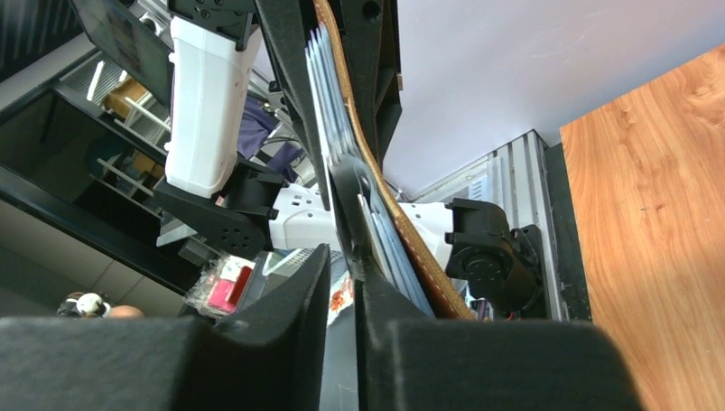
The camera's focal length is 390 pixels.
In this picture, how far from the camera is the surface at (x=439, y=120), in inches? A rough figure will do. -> 27 inches.
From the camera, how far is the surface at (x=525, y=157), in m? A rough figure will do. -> 0.63 meters.
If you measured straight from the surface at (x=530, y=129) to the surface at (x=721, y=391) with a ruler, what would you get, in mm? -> 452 millimeters.
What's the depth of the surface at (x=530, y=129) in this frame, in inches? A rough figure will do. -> 26 inches.
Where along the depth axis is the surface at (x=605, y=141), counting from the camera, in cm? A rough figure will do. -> 53 centimeters.
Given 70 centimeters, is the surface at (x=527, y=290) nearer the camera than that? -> Yep.
